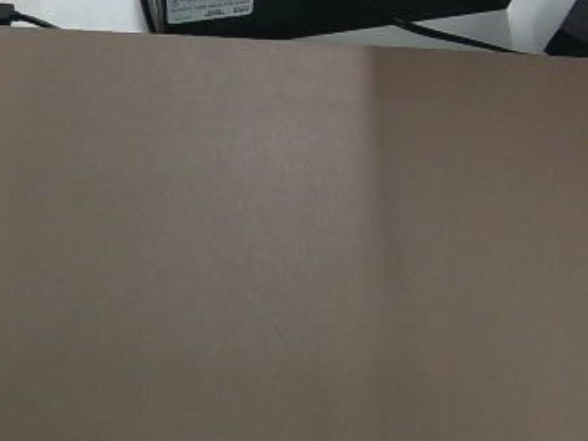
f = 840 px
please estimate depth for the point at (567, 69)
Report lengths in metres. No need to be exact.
That's 0.41 m.
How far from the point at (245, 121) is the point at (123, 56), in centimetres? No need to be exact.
They're about 7 cm apart.
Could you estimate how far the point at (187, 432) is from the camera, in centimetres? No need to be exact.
34 cm from the camera.
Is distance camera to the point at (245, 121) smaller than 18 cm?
no
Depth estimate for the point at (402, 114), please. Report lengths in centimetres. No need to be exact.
Approximately 39 cm.
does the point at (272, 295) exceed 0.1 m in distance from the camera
yes
